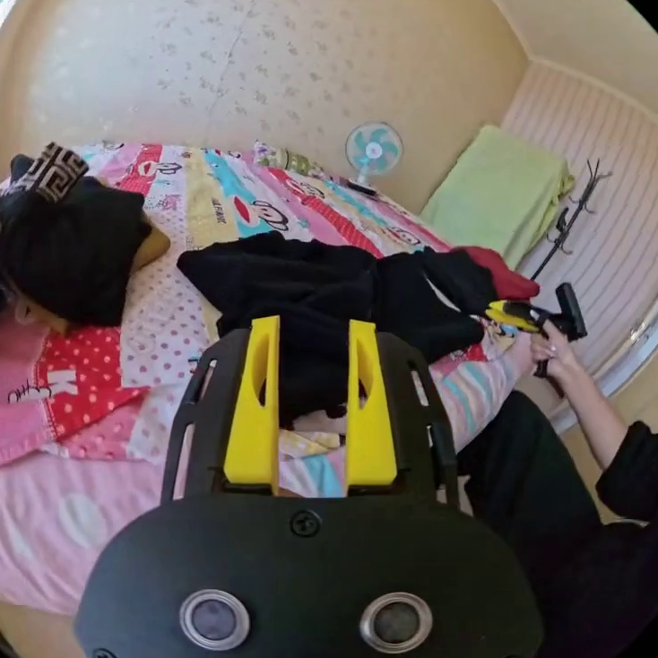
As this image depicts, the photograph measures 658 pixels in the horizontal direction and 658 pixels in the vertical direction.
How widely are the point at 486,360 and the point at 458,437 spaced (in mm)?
254

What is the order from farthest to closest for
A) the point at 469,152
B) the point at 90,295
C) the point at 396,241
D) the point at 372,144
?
the point at 469,152 → the point at 372,144 → the point at 396,241 → the point at 90,295

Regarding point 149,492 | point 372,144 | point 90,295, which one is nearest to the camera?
point 149,492

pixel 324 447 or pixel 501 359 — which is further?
pixel 501 359

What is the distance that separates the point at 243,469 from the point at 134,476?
0.731 ft

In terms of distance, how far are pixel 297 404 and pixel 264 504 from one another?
235mm

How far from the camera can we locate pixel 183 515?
4.4 centimetres

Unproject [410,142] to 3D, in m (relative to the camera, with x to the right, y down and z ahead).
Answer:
(0.743, -1.648, 1.848)

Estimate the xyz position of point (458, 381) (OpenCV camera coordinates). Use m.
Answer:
(0.254, 0.102, 0.457)

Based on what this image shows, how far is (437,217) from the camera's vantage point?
2.396 meters

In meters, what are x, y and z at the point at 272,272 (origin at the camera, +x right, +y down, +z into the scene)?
(-0.096, -0.096, 0.418)

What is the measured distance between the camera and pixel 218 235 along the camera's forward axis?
55.3 centimetres

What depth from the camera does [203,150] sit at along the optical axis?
120.9 centimetres

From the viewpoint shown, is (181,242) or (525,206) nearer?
(181,242)

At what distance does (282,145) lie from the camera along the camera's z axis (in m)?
1.486

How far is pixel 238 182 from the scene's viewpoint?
94.3 cm

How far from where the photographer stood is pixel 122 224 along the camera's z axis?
0.321 metres

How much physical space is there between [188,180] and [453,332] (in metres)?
1.007

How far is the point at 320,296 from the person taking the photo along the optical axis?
0.378m

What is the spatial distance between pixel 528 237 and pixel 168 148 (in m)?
2.979

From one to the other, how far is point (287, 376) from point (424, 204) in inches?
110.88

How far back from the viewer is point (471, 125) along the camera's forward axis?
74.58 inches

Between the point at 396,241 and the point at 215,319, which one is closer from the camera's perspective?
the point at 215,319
